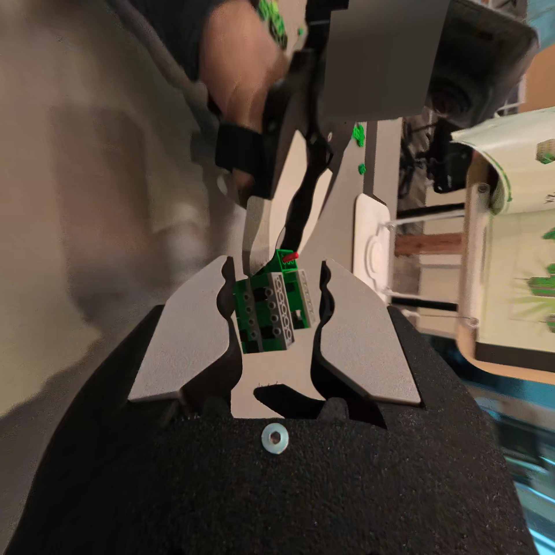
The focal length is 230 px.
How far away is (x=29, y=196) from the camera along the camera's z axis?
0.129 metres

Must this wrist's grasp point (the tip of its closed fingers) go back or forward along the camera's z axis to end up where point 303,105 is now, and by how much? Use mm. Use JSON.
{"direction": "back", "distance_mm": 20}

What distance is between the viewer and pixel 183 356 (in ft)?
0.232

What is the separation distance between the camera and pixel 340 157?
0.616ft

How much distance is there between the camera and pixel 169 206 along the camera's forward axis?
0.184m

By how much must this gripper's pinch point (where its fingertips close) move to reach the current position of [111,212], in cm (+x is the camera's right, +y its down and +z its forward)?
(-11.2, -3.4, 1.3)

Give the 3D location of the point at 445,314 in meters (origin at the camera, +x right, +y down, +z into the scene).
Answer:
(2.312, 0.513, 3.214)

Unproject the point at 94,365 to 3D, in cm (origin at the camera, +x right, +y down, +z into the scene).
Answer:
(-12.1, 5.8, 15.4)

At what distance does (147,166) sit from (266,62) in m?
0.105

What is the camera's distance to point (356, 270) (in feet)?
1.365

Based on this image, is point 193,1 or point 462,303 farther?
point 462,303

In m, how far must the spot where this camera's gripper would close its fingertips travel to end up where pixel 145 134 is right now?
0.137

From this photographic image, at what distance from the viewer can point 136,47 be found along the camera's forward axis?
0.163 meters

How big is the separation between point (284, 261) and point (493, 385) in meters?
4.208

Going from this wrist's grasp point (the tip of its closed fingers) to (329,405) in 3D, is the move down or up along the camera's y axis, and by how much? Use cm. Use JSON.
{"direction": "down", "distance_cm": 4.2}

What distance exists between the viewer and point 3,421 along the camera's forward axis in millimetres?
126

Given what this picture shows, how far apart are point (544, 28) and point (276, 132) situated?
484.7 cm

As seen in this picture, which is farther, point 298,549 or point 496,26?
point 496,26

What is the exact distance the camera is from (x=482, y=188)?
0.332 metres

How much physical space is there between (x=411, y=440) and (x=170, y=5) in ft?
0.724

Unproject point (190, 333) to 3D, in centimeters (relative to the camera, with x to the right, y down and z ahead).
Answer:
(-3.0, 1.9, 7.9)

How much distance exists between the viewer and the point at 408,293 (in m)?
3.068

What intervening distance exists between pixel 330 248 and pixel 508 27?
27.0 centimetres

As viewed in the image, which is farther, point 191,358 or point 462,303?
point 462,303

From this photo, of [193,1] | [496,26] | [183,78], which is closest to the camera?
[496,26]

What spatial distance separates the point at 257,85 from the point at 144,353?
0.153 m

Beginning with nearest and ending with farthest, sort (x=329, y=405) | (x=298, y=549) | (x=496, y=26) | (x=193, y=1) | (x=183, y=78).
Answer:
(x=298, y=549), (x=329, y=405), (x=496, y=26), (x=193, y=1), (x=183, y=78)
